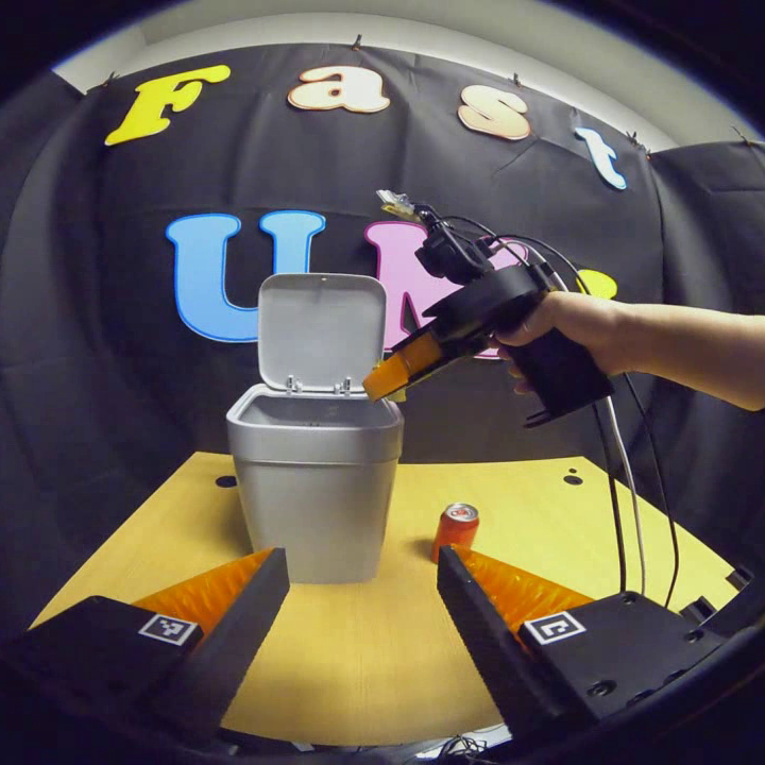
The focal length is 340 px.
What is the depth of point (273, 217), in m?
0.559
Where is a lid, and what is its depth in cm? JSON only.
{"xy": [323, 309], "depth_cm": 47.9}
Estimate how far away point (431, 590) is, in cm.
41.5
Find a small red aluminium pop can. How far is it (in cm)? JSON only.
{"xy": [460, 522], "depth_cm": 44.3}
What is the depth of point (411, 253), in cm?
61.3
